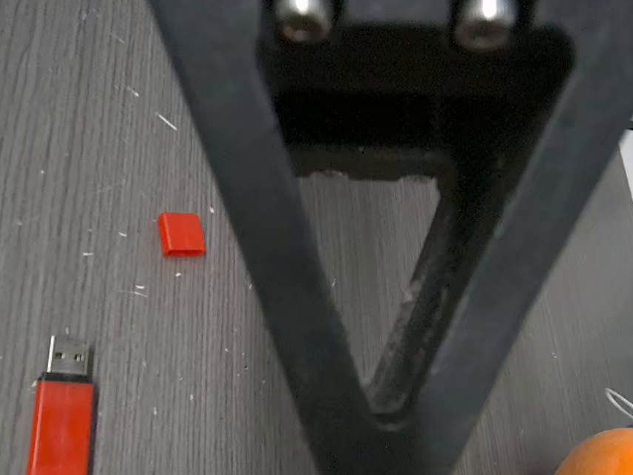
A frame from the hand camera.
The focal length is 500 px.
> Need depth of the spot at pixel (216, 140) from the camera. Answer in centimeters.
6.6
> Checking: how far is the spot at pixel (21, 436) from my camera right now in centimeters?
15.6
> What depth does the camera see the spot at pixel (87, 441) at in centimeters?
16.0
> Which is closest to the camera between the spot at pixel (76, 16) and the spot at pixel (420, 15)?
spot at pixel (420, 15)
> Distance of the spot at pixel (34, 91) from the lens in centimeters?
20.9
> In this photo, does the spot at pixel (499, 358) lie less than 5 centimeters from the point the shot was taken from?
no
